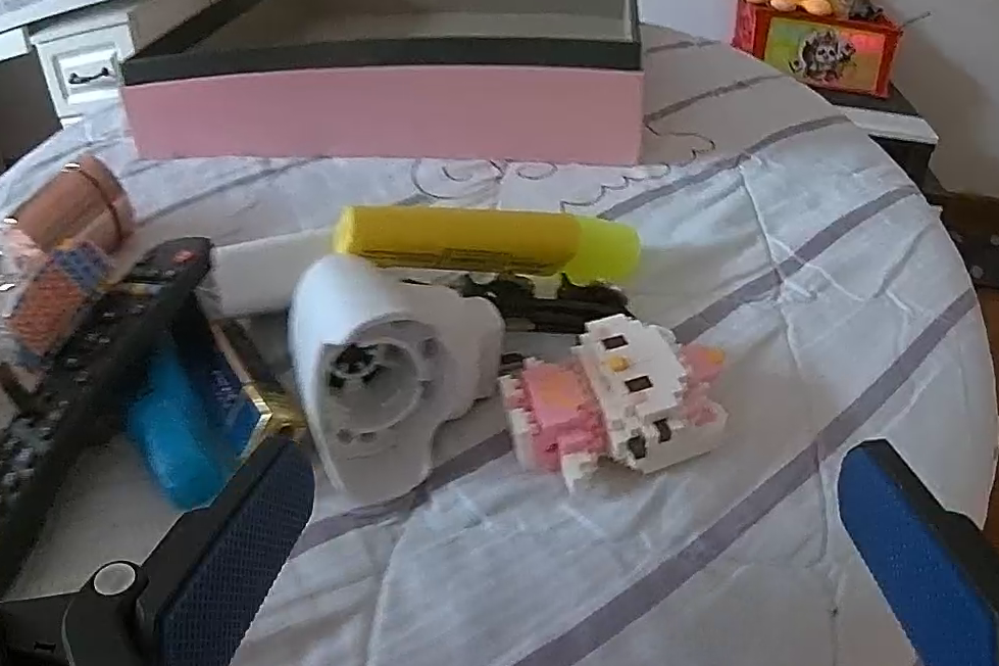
the on-screen vertical direction for getting the yellow marker located at [399, 237] to the remote located at [87, 385] is down
Centring the remote located at [87, 385] horizontally in the photo means moving it to the right.
the on-screen vertical direction for getting the yellow marker located at [399, 237] to the pink box located at [410, 53] is up
Compared with the remote located at [87, 385], the yellow marker located at [399, 237] sits to the right in the photo.
With respect to the remote located at [87, 385], the pink box located at [410, 53] is positioned to the right in the frame.
